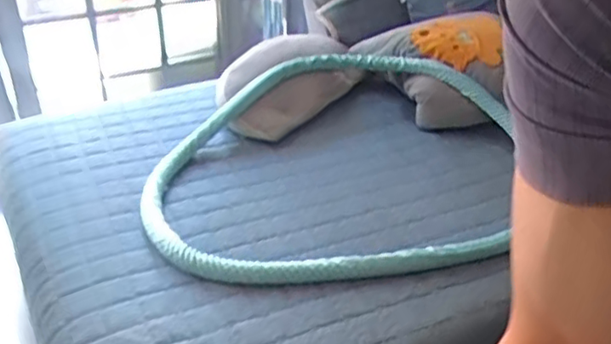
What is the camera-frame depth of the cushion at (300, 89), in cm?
131.9
